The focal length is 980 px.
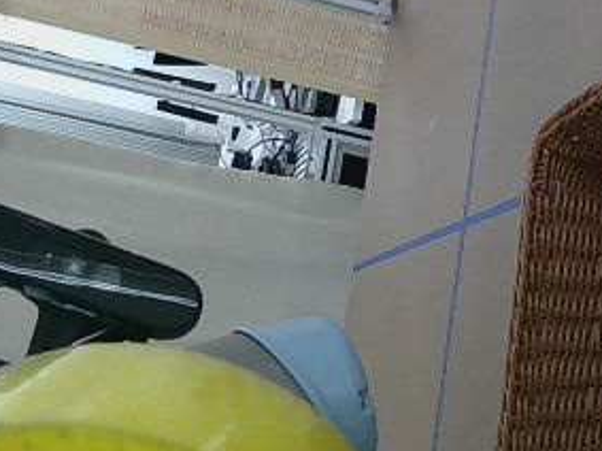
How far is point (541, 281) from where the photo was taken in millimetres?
665

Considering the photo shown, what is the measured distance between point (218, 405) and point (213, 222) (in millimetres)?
1792

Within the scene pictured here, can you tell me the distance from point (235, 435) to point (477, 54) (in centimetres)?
95.5

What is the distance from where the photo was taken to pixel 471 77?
104.3cm

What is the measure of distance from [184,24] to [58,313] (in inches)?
63.89

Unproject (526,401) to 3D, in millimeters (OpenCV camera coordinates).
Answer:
(147, 115, 644)

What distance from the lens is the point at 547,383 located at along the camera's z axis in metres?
0.645

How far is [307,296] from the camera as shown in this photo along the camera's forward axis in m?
1.909

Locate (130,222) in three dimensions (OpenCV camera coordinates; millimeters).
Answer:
(-327, -6, 1884)

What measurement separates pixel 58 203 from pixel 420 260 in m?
0.983

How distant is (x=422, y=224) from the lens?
1.105 m

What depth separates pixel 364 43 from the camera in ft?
6.326

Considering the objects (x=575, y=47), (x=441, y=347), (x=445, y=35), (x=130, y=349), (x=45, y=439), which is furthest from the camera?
(x=445, y=35)

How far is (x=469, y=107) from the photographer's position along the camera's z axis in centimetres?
103.2

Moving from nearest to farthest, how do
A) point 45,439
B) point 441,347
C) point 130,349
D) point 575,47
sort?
point 45,439, point 130,349, point 575,47, point 441,347

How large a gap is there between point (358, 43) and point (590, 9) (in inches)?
45.41

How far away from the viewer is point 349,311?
1.335 metres

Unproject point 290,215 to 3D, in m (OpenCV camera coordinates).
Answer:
(-0.021, -0.019, 1.945)

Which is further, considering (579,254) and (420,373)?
(420,373)

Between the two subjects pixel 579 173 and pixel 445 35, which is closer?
pixel 579 173

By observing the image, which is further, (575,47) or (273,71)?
(273,71)

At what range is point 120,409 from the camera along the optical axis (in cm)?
12.0

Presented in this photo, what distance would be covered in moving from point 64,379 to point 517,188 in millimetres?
775
